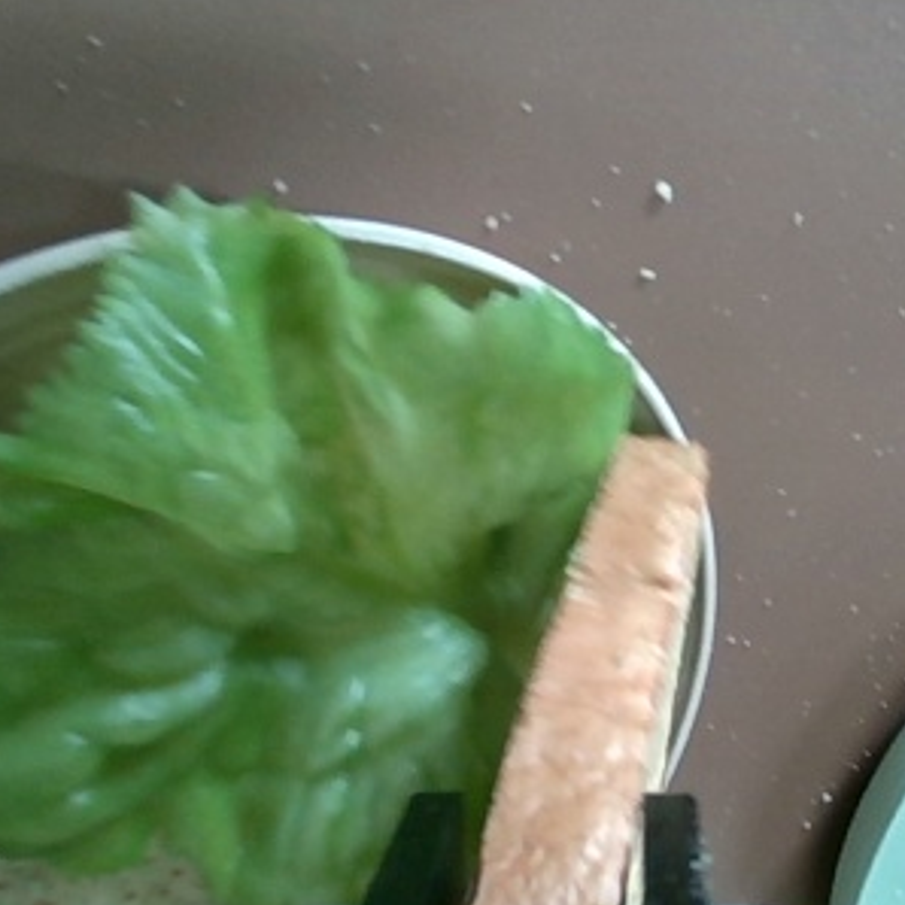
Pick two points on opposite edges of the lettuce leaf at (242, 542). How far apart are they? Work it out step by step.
Physical size ≈ 9.5 cm
Endpoints: (147, 851), (337, 240)
Apparent size = √((337 - 147)² + (851 - 240)²) = 640 px
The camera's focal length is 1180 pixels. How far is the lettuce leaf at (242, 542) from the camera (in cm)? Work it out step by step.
Distance from the camera = focal length × physical size / apparent size = 1180 × 9.5 / 640 = 17.5 cm
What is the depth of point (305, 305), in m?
0.171
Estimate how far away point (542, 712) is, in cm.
14.5
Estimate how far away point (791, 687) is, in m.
0.334
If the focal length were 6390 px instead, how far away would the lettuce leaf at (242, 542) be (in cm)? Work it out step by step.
Distance from the camera = focal length × physical size / apparent size = 6390 × 9.5 / 640 = 94.9 cm
